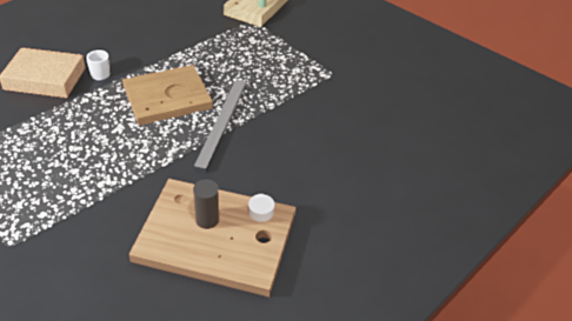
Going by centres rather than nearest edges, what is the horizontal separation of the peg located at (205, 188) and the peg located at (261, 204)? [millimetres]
71 mm
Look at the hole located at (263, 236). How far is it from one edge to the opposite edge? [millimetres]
21 mm
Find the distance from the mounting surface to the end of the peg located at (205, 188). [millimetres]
59 mm
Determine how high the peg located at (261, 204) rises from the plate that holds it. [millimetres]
16 mm
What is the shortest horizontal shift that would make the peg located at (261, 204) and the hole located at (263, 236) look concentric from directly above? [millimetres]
40 mm
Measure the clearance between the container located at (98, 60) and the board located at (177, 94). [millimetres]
39 mm
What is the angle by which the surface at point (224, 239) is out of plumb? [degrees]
89 degrees
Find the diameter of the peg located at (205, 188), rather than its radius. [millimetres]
31 mm
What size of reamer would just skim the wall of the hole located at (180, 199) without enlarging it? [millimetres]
17 mm
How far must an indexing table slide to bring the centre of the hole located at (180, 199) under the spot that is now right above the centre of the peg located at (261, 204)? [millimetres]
109 mm
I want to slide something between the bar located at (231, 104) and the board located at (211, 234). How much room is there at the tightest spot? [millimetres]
38 mm
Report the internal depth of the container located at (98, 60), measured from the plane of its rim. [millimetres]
30 mm
